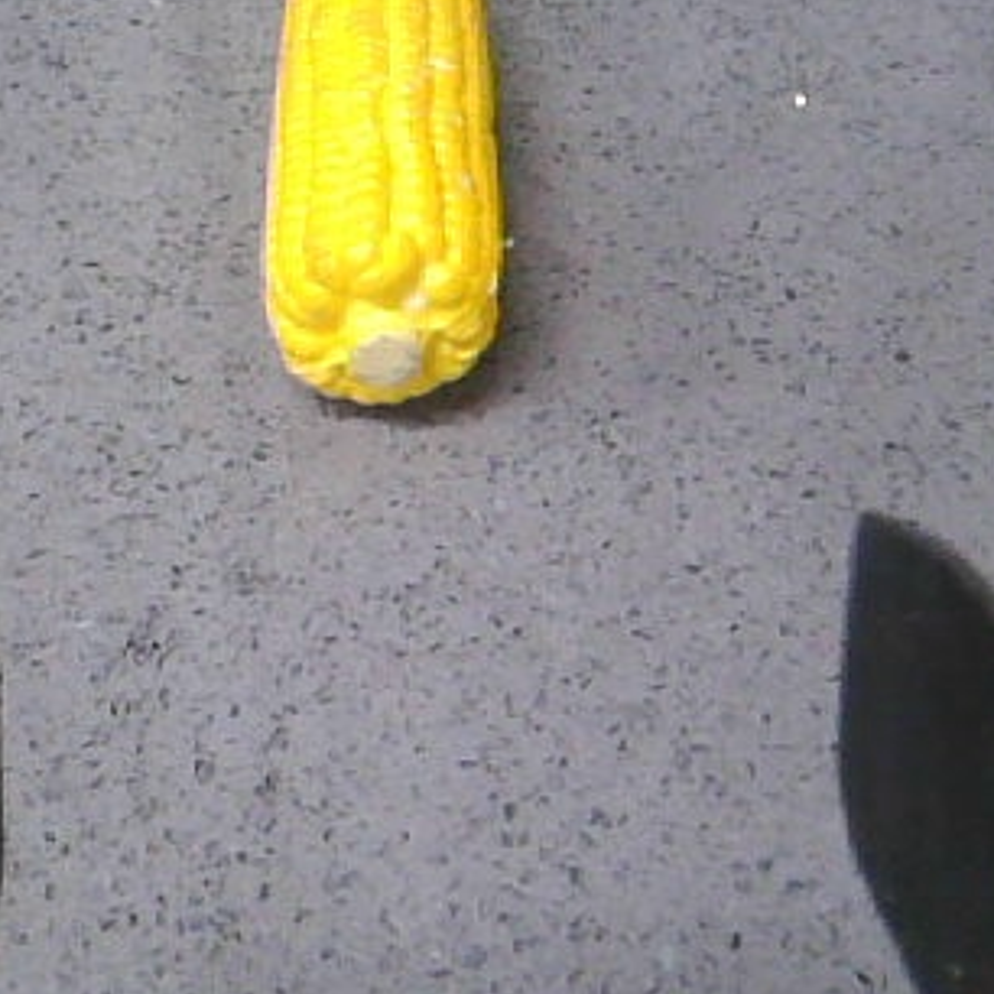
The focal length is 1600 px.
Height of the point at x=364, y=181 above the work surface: 5 cm.
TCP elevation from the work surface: 16 cm.
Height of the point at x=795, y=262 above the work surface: 0 cm.
